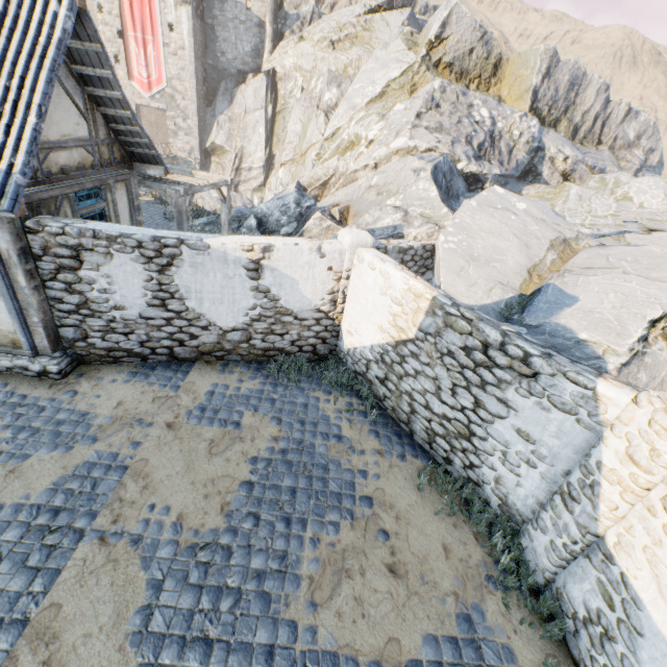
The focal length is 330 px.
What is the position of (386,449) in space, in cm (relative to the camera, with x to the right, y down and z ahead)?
(103, 227, 651)

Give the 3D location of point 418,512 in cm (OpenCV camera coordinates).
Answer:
(140, 296, 552)

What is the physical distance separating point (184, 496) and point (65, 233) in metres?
4.93

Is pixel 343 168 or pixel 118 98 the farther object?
pixel 343 168

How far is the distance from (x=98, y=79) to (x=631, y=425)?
10.5 meters

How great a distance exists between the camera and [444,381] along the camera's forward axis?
19.6 feet

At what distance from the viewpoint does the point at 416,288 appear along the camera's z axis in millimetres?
6078

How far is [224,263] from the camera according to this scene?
22.3 feet

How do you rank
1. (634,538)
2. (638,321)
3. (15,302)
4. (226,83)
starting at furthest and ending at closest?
(226,83), (15,302), (638,321), (634,538)

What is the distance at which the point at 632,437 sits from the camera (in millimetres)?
3682

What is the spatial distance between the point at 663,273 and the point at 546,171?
52.9 ft

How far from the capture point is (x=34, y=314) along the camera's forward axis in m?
6.26

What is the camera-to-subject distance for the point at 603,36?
180 feet

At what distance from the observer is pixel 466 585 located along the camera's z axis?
4.70 metres

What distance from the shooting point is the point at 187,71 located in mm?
30938

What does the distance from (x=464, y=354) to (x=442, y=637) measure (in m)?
3.79

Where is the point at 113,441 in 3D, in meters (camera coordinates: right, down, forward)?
(-3.82, 1.87, 5.78)

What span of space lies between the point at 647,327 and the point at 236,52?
41.3 m

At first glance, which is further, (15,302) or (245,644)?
(15,302)

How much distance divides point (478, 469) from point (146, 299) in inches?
279

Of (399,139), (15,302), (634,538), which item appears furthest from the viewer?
(399,139)

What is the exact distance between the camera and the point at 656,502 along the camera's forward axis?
3473 mm

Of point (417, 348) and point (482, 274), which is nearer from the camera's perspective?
point (417, 348)
